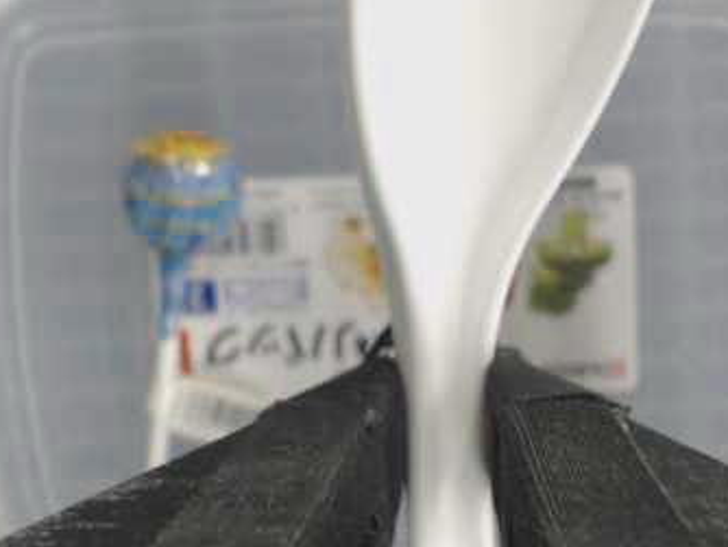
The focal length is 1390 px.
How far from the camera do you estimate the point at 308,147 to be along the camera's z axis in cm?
33.3

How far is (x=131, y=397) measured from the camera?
1.108 feet

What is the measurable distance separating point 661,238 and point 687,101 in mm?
33

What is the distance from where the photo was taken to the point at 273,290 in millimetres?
335

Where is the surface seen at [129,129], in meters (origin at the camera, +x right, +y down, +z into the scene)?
(-0.055, -0.034, 0.334)

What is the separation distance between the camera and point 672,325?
33.0cm

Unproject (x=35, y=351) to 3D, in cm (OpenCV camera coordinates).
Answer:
(-7.8, 1.9, 33.6)

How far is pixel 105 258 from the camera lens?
1.101 ft

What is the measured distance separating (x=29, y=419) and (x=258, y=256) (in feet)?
0.220

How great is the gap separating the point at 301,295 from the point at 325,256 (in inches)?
0.44

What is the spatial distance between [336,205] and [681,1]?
0.095 metres

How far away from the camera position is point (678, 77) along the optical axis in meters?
0.326

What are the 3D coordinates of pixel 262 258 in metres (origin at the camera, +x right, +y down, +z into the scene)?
(-0.024, -0.004, 0.335)

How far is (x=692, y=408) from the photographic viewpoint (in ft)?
1.084

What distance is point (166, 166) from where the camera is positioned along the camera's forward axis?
309mm

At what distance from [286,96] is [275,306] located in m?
0.050

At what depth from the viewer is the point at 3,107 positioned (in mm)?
333

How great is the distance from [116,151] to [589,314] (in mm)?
119
